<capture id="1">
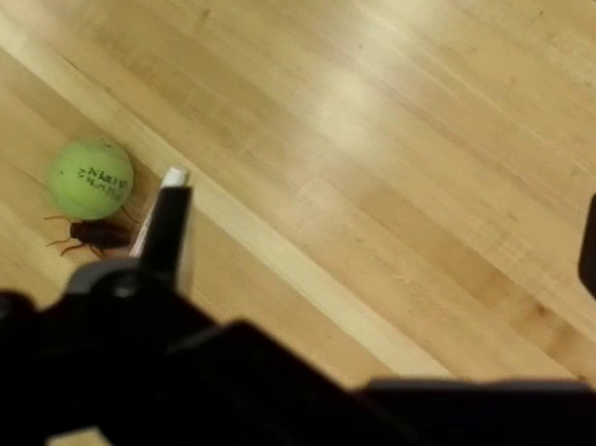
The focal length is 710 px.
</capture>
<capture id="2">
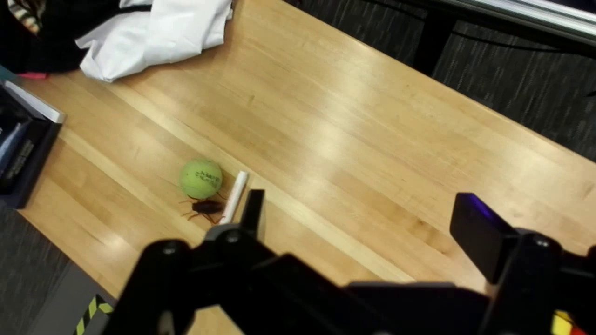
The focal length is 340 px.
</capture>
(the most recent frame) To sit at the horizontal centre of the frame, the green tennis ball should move right.
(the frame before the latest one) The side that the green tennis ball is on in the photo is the left.
